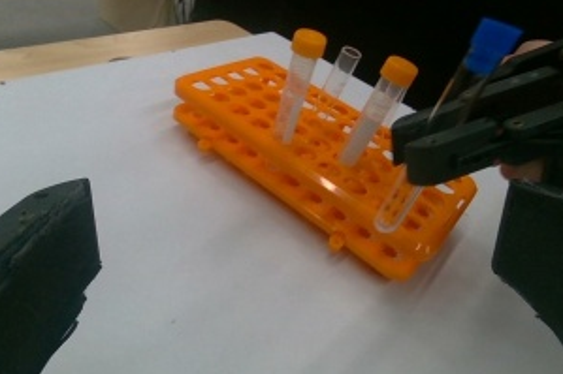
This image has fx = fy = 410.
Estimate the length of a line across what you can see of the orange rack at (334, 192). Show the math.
Real size ≈ 24.3 cm
Opposite edges: (177, 79), (445, 239)
Size in pixels = √((445 - 177)² + (239 - 79)²) = 312 px
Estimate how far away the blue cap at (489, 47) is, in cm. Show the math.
Real size ≈ 1.5 cm
Opposite edges: (473, 38), (504, 55)
Size in pixels = √((504 - 473)² + (55 - 38)²) = 35 px
Distance = focal length · real size / size in pixels = 410 · 1.5 / 35 = 17.6 cm
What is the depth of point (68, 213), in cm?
7.9
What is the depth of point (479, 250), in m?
0.34
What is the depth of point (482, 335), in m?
0.28
